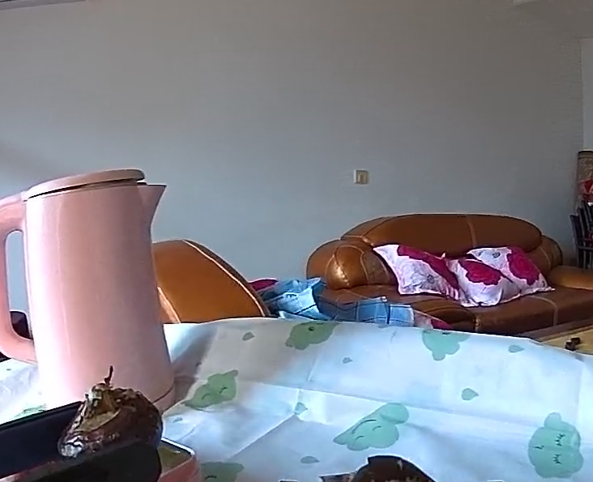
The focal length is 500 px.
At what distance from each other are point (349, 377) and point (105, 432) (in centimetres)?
31.3

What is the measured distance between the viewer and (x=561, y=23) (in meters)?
3.903

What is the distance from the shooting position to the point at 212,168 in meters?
2.704

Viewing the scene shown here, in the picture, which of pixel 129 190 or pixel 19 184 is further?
pixel 19 184

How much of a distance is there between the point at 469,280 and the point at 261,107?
5.036 feet

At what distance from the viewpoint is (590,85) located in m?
4.071

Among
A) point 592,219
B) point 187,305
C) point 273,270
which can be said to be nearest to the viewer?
point 187,305

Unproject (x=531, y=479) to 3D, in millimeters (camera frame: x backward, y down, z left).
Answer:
(-281, 158, -158)

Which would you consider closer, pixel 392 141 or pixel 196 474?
pixel 196 474

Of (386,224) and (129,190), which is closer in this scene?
(129,190)

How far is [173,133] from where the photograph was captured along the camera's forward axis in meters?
2.592

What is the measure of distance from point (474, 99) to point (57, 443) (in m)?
3.834

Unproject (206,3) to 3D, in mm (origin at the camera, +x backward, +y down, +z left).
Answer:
(-2624, -1390, 557)

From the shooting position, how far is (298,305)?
147.9 centimetres

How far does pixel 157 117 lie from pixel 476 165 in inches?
90.29

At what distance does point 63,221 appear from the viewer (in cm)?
40.6

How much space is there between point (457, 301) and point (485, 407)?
2212 mm

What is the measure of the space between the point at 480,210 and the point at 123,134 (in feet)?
8.347

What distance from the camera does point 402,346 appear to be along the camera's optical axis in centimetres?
43.5

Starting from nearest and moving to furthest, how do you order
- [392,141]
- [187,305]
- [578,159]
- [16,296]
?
[187,305] < [16,296] < [392,141] < [578,159]

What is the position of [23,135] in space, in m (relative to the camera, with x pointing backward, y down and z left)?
(-2.230, -0.609, 1.385)

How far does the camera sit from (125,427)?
0.148 meters

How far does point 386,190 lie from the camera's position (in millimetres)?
3208
